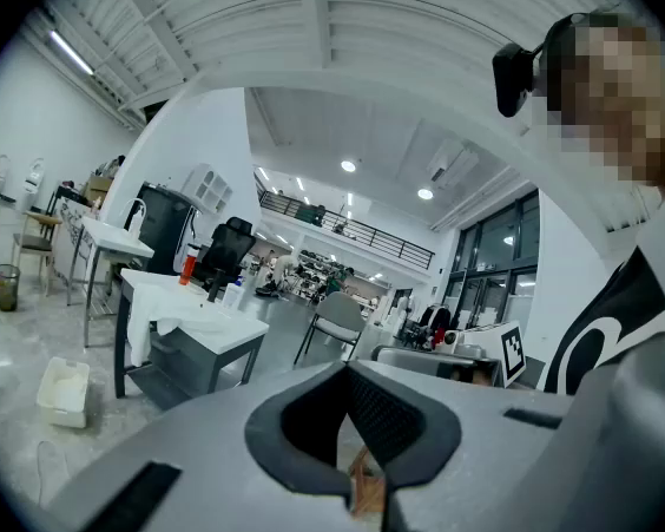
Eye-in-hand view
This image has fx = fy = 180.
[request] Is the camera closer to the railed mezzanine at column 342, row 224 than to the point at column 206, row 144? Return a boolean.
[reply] false
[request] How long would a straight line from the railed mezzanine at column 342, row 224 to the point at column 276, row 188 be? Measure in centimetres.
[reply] around 353.3 cm
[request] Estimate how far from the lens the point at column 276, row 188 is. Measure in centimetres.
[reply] around 760.5 cm
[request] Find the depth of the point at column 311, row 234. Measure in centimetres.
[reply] around 681.9 cm
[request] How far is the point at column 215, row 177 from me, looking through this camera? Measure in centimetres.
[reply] around 293.4 cm
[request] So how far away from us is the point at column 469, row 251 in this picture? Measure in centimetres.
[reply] around 491.1 cm
